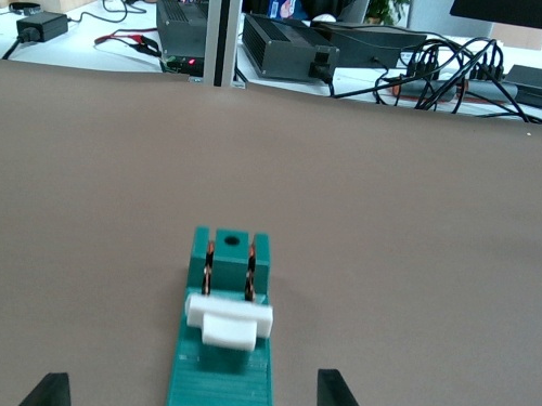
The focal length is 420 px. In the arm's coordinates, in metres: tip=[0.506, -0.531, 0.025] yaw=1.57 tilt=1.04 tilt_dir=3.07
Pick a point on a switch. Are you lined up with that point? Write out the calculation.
Switch: at (221, 356)
Going straight down, the gripper lands at: (195, 382)
Error right in the image ≈ 0.010 m
Error up in the image ≈ 0.012 m
Image right, in the arm's axes = (cos(yaw), sin(yaw)) = (cos(1.57), sin(1.57)) = (0.001, 1.000)
Image up, in the arm's axes = (-sin(yaw), cos(yaw)) = (-1.000, 0.001)
Move = error right × image right + error up × image up = 0.010 × (0.001, 1.000) + 0.012 × (-1.000, 0.001) = (-0.012, 0.010) m
Target = tip + move = (0.506, -0.531) + (-0.012, 0.010) = (0.494, -0.521) m
Length of the move = √((-0.012)² + 0.010²) = 0.016 m
Lined up (within 0.02 m)? 0.016 < 0.02, so yes
